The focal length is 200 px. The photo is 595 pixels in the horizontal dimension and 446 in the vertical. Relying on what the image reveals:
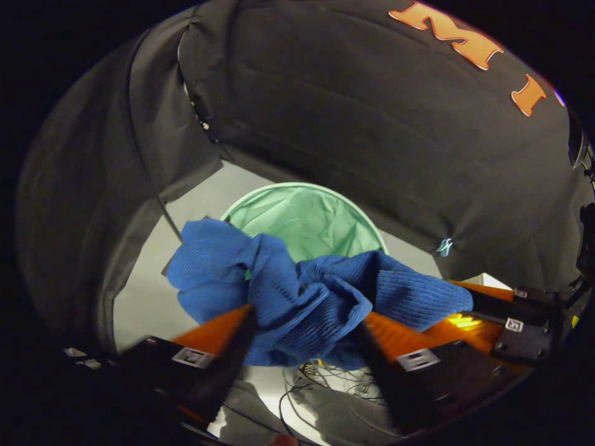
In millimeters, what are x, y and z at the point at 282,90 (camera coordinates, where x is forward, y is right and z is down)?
(272, -29, -263)

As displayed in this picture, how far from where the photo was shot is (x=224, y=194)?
416mm

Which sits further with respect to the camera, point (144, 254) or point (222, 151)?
point (222, 151)

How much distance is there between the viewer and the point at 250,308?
0.403 ft

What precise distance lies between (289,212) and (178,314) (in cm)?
28.8

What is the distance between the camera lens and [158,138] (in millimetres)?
278

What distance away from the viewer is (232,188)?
16.97 inches

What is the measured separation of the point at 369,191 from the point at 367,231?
23.0 cm

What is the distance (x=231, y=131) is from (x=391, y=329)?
0.47m

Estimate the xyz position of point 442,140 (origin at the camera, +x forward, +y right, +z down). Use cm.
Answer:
(25.0, 25.0, -16.8)

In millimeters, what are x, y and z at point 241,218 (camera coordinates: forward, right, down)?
(221, -64, -6)

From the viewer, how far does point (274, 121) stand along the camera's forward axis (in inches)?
13.30

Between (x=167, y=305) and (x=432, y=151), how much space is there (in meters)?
0.58

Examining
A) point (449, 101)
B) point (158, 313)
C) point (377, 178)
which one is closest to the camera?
point (449, 101)

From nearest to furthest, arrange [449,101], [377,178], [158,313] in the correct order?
[449,101]
[158,313]
[377,178]

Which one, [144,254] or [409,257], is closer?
[144,254]

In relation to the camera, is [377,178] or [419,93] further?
[377,178]

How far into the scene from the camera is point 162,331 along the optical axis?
0.24 meters

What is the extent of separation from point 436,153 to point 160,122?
0.52 metres

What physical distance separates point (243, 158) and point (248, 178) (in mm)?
58

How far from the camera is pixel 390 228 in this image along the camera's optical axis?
0.49m

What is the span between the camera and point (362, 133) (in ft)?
1.00

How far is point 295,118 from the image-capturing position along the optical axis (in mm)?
321
